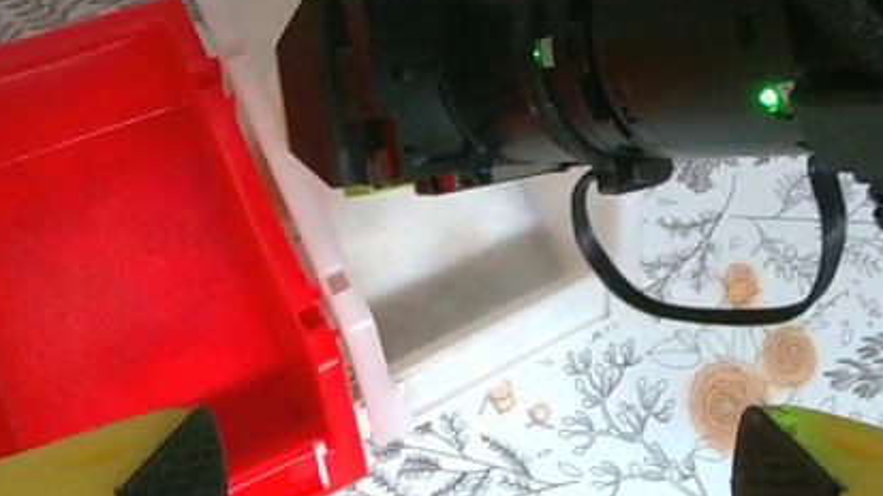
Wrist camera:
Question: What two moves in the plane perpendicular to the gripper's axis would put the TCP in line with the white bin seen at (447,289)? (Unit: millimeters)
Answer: 9 mm left, then 141 mm down.

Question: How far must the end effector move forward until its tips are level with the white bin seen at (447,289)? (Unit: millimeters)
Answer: 226 mm forward.

